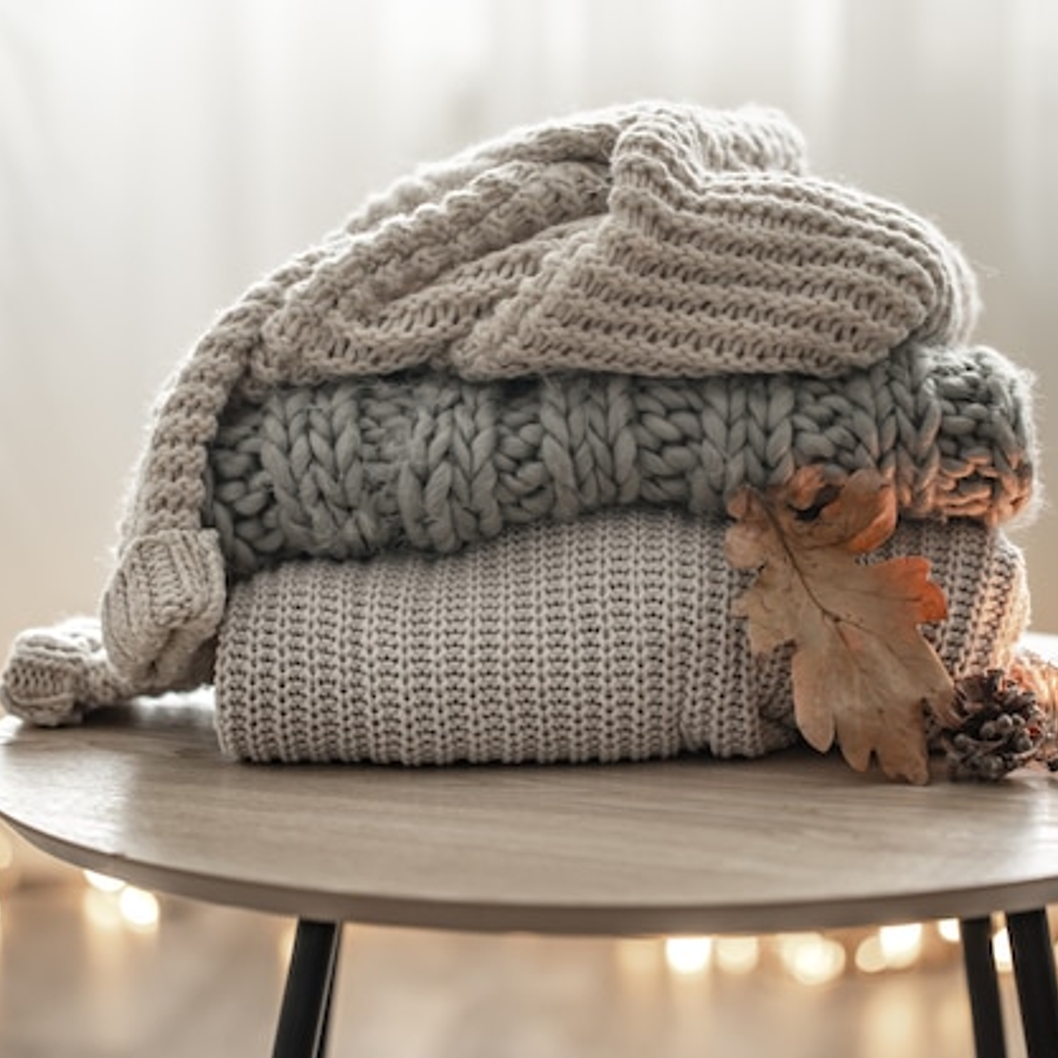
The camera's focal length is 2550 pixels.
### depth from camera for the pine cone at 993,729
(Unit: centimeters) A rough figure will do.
112

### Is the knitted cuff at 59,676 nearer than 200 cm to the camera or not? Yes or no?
Yes.

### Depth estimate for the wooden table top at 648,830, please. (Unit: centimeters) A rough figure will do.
105

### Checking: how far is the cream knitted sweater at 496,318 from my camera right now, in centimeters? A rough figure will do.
116

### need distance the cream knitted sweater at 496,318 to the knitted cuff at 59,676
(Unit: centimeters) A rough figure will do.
28

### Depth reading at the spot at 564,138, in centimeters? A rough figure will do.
120

